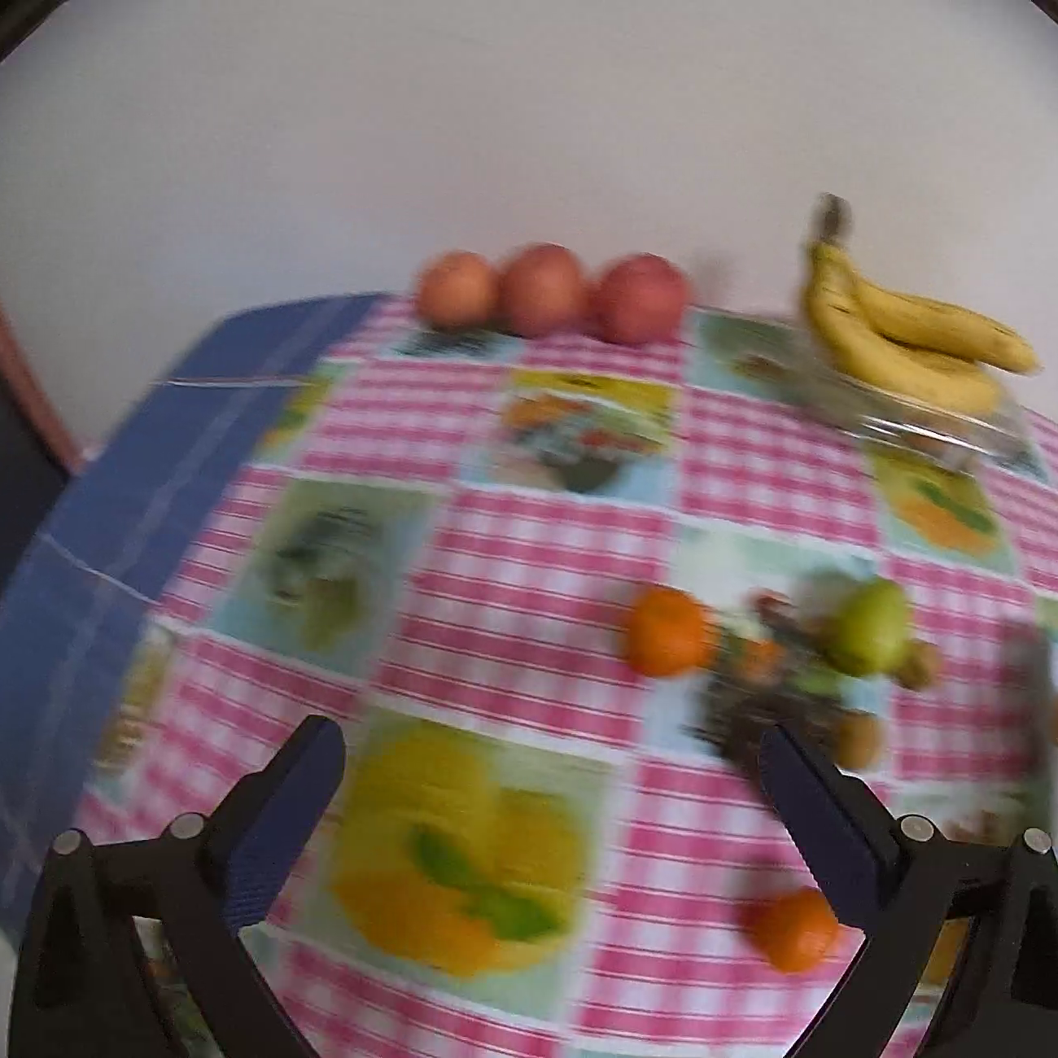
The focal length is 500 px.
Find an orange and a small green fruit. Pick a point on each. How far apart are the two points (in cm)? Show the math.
Orange: pixel (667, 633), depth ≈ 18.9 cm
Small green fruit: pixel (871, 626), depth ≈ 17.7 cm
Gap in the image plane ≈ 8.9 cm
Depth gap = 18.9 - 17.7 = 1.2 cm
Distance = √(gap in the image plane² + depth gap²) = √(8.9² + 1.2²) = 9.0 cm
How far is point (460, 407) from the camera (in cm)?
30.9
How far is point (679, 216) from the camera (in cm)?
32.5
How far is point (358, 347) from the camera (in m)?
0.371
